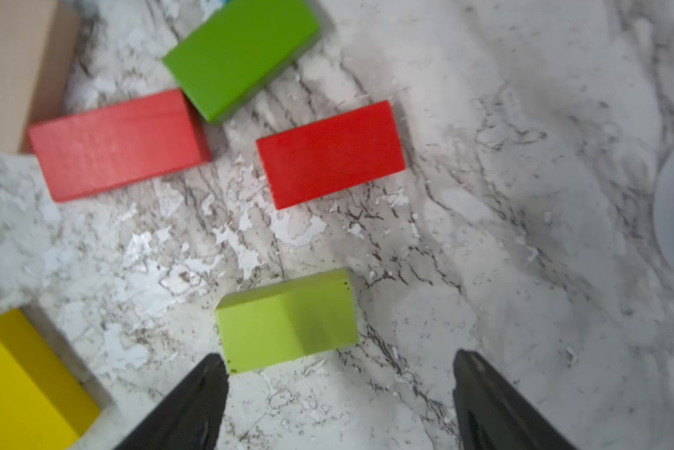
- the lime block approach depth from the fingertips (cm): 3.6
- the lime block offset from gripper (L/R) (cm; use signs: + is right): -2.1
